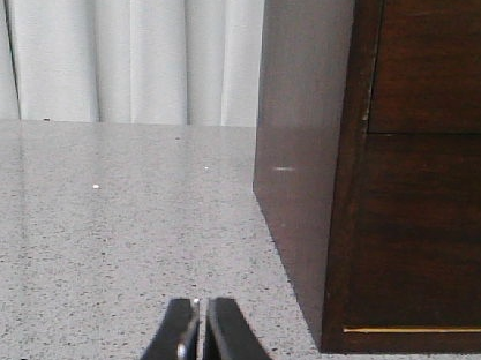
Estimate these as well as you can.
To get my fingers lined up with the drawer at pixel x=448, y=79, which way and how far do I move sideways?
Right 11.1 cm
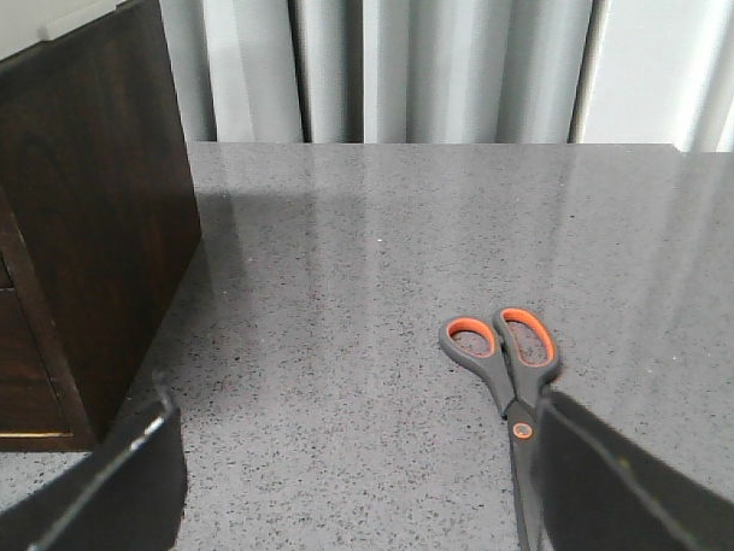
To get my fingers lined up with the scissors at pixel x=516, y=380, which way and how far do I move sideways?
Right 10.2 cm
